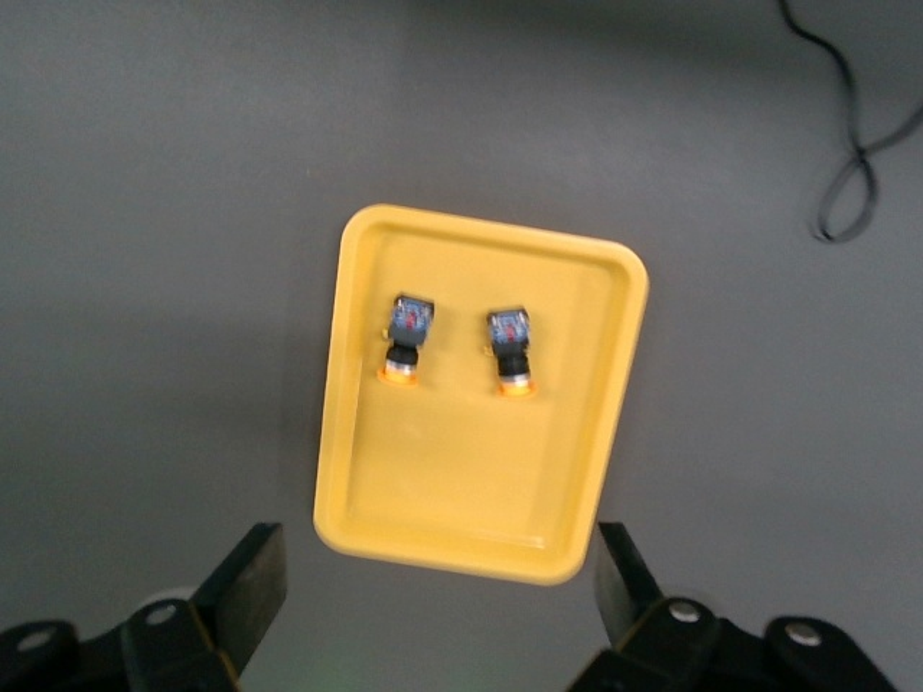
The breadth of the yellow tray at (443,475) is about 26.6 centimetres.
